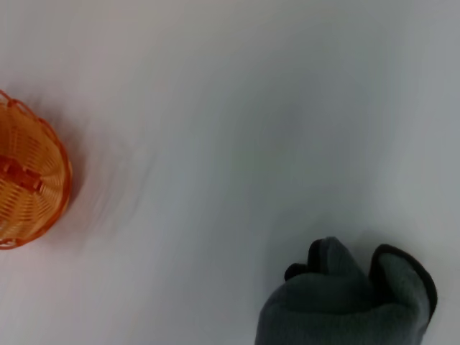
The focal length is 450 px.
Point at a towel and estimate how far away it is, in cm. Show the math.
Position in the image: (353, 302)
Edge pixels: (275, 291), (435, 291)
Size in the image = 435 − 275 = 160 px
True size ≈ 9.4 cm
Depth = focal length × true size ÷ size in the image = 450 × 9.4 ÷ 160 = 26.4 cm
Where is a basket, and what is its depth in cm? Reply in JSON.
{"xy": [29, 182], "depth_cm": 30.6}
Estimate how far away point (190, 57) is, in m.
0.325
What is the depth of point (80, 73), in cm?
33.6
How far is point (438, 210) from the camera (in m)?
0.301
